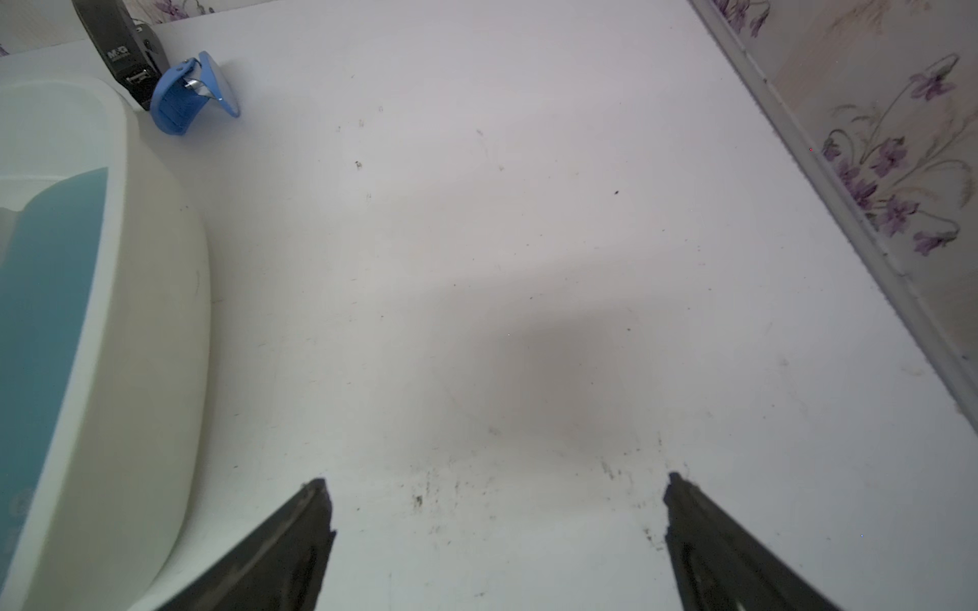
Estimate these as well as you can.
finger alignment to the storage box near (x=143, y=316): 14.3 cm left, 2.1 cm up
